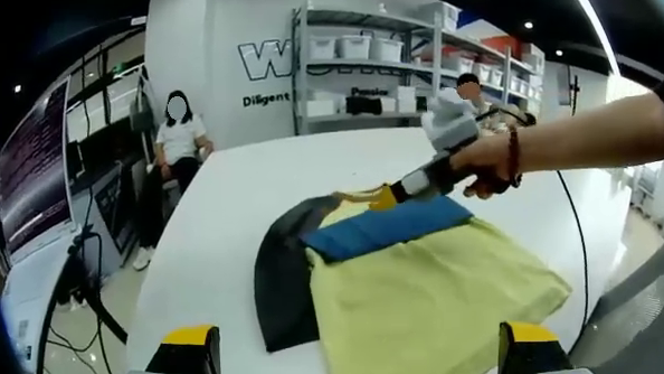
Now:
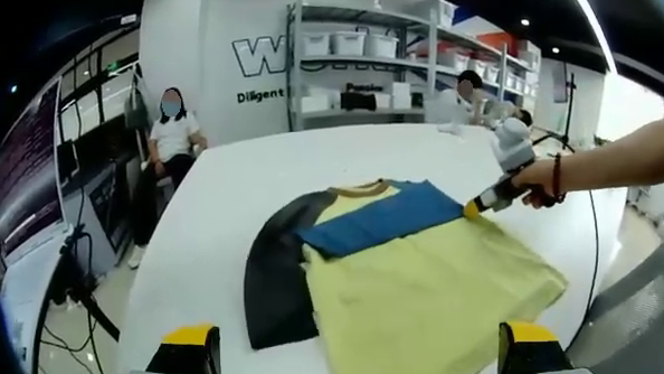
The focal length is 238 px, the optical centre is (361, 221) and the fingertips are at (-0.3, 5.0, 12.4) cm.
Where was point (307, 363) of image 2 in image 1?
[308, 366]
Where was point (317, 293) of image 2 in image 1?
[319, 297]
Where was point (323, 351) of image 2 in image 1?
[323, 354]
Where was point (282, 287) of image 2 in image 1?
[289, 290]
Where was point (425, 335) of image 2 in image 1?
[427, 340]
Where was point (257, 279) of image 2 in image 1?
[265, 282]
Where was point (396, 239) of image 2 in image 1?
[398, 243]
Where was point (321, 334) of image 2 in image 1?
[321, 338]
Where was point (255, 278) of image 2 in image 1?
[263, 281]
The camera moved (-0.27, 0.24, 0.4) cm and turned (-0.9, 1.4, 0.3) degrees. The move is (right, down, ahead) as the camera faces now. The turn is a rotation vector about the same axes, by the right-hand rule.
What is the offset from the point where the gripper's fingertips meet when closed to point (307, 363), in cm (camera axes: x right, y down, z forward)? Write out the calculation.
Same point in image 1: (308, 366)
Lens distortion: too large to triangulate
Estimated depth ≈ 20.0 cm
Right of the camera ≈ -5.2 cm
Down from the camera ≈ 13.9 cm
Offset = (right, down, depth) - fingertips = (-5.2, 13.9, 20.0) - (-0.3, 5.0, 12.4) = (-4.9, 8.9, 7.6) cm
Between the fingers? no
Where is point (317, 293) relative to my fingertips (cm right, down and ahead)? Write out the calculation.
Same point in image 1: (319, 297)
Lens distortion: small
Corrected for the turn = (319, 297) rotated by (0.9, -1.4, -0.3) degrees = (314, 293)
Parallax in x = 314 - 317 = -3 px, too small to triangulate
Estimated depth ≈ 27.0 cm
Right of the camera ≈ -5.2 cm
Down from the camera ≈ 8.5 cm
Offset = (right, down, depth) - fingertips = (-5.2, 8.5, 27.0) - (-0.3, 5.0, 12.4) = (-4.9, 3.5, 14.6) cm
Between the fingers? no
